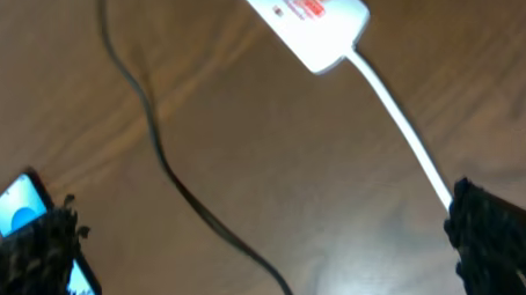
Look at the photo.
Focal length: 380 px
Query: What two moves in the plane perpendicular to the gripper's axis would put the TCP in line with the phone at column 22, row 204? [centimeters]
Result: It's 24.1 cm left and 20.3 cm down in the gripper's frame.
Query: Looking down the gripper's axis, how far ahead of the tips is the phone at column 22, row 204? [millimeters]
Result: Around 239 mm forward.
